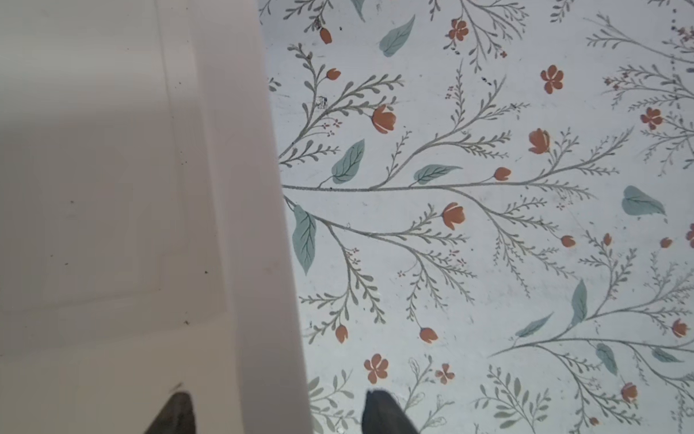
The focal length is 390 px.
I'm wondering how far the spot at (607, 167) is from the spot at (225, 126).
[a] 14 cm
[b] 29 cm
[b]
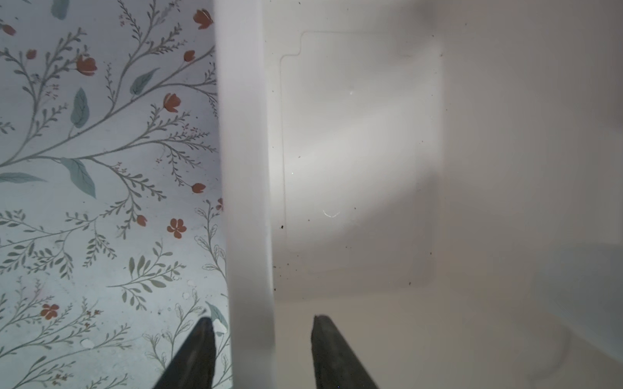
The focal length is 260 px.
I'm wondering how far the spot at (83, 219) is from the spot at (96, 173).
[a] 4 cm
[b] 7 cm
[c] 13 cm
[a]
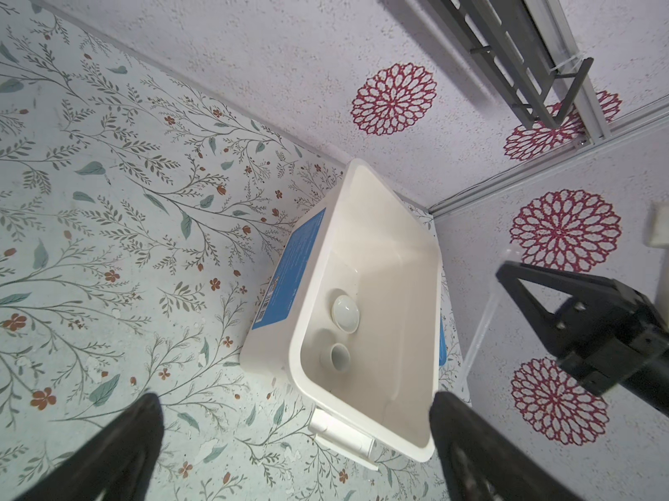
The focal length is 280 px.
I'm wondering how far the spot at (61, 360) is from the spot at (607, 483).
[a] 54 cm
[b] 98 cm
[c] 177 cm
[b]
